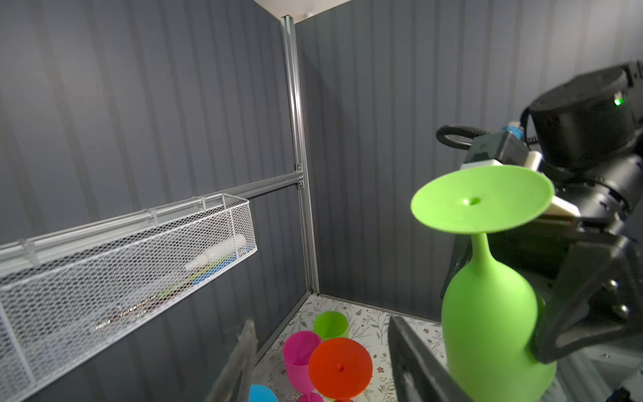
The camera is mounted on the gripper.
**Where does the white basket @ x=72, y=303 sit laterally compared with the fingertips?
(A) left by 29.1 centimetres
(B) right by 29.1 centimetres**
(A) left by 29.1 centimetres

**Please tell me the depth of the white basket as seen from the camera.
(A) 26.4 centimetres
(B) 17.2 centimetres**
(A) 26.4 centimetres

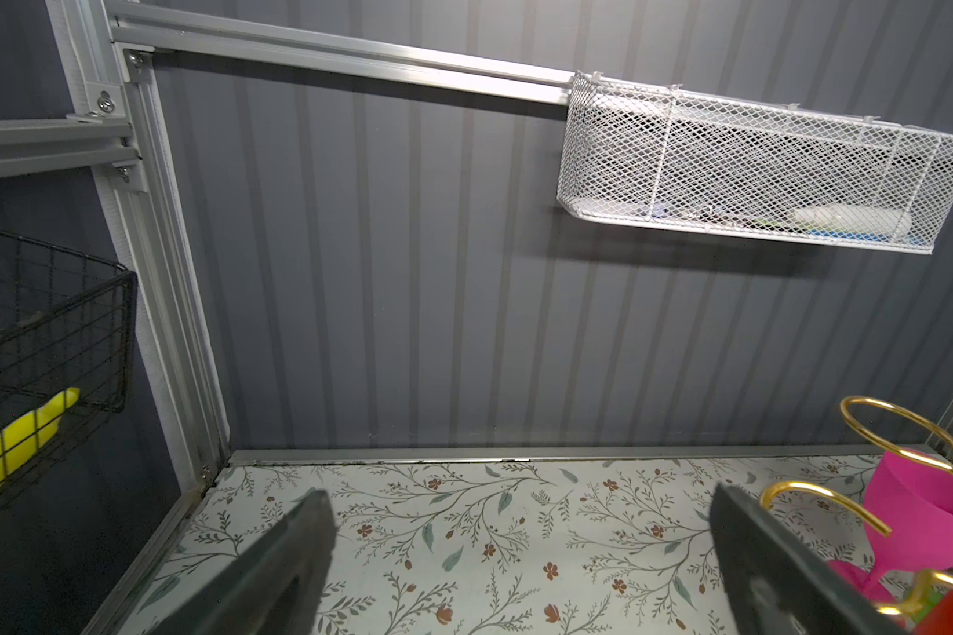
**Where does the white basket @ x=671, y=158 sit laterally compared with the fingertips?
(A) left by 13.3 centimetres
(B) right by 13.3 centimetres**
(B) right by 13.3 centimetres

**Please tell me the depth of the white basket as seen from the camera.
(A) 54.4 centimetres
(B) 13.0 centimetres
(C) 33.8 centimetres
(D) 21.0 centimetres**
(C) 33.8 centimetres

